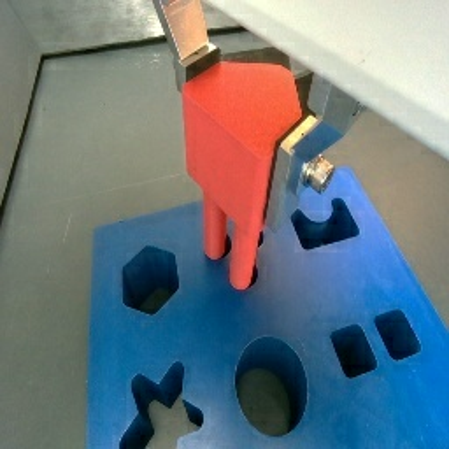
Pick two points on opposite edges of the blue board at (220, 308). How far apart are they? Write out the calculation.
Physical size ≈ 23.4 cm
Edges: (92, 308), (432, 308)
Size in the image = 432 − 92 = 340 px
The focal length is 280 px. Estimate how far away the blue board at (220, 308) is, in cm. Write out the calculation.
Distance = focal length × physical size ÷ size in the image = 280 × 23.4 ÷ 340 = 19.3 cm
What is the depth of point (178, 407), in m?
0.202
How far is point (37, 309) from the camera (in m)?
0.240
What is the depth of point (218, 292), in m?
0.194
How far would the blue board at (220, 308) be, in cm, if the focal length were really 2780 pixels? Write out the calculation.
Distance = focal length × physical size ÷ size in the image = 2780 × 23.4 ÷ 340 = 191.3 cm
